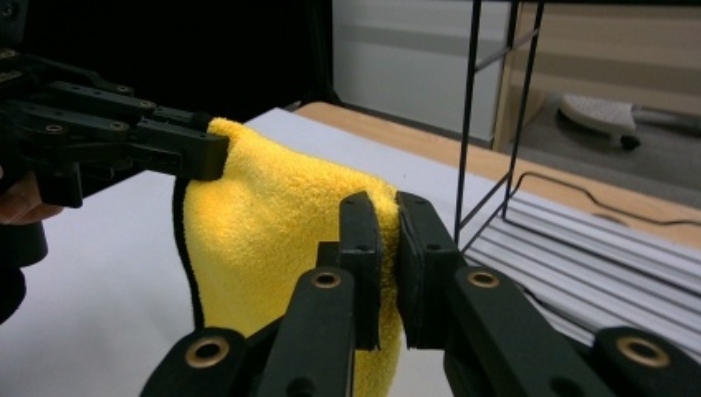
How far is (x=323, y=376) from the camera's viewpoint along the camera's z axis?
0.149 ft

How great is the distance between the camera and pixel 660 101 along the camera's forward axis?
3.689ft

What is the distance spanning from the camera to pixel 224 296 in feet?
0.501

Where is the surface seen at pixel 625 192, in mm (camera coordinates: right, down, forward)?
(322, -6, 416)

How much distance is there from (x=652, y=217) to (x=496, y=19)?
1.139m

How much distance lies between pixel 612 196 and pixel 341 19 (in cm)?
165.1

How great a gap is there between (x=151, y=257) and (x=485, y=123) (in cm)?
148.1

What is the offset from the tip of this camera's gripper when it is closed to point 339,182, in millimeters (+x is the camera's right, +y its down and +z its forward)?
(-12, -11, 1)

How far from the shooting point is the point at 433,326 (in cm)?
7.8

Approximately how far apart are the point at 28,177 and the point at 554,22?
1471 millimetres

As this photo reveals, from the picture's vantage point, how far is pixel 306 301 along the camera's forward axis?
61mm

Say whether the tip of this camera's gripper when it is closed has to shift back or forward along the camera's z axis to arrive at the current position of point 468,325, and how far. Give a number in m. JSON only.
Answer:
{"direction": "back", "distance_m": 0.051}

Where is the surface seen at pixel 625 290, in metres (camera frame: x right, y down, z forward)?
(0.234, 0.078, 0.302)

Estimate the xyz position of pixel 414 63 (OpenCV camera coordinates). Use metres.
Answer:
(0.289, -0.605, 1.615)

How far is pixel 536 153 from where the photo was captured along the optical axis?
5.217 feet

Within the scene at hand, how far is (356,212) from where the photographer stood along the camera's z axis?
93mm

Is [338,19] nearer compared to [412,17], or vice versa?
[412,17]

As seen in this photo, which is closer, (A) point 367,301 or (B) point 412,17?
(A) point 367,301

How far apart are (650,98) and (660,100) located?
0.083 ft

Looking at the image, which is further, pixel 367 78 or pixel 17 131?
pixel 367 78

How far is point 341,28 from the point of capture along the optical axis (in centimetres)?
179.9

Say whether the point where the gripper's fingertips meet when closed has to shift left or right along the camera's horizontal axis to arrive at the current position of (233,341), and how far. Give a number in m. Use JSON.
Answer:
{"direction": "left", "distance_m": 0.027}

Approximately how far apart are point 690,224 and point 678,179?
4.338 ft

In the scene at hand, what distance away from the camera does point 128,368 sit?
0.954ft

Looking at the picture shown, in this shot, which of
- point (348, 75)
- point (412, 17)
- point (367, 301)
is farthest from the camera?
point (348, 75)

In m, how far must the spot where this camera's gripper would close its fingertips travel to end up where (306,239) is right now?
0.025

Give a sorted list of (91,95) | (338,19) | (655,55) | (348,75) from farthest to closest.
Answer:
(348,75) > (338,19) > (655,55) > (91,95)
